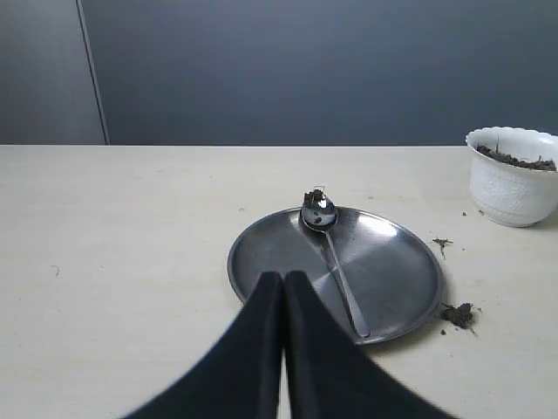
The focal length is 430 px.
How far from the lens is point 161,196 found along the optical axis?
0.547 meters

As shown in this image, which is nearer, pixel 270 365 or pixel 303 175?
pixel 270 365

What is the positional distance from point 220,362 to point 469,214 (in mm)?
508

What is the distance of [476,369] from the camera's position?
327 mm

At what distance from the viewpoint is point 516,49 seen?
922 millimetres

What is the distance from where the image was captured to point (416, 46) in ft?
3.014

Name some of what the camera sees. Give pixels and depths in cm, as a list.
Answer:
- spoon [331,253]: 44.2 cm
- pot [513,177]: 45.3 cm

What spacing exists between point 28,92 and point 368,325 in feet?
3.142

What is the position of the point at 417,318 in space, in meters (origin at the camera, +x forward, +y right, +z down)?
(0.358, 0.116, 0.106)

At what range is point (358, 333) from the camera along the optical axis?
1.146 ft

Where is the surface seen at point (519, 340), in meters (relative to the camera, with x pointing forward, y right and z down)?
(0.353, 0.197, 0.122)

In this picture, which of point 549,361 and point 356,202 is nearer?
point 549,361

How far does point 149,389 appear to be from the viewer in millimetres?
308

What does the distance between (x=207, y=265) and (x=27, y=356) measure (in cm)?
16.4

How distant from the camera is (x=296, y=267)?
0.422m

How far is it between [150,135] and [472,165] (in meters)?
0.750

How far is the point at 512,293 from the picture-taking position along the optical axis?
401 millimetres

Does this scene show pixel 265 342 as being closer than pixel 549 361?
Yes
